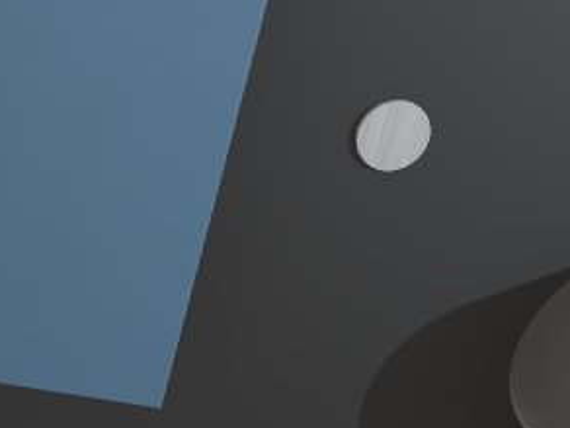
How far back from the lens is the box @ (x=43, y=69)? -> 0.175 meters.
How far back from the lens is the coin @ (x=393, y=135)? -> 0.229 meters.
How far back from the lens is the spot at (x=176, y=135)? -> 0.188 meters.
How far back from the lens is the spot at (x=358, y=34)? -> 0.217 meters.
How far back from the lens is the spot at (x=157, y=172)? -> 0.191 meters.
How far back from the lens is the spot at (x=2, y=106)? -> 0.176 meters.
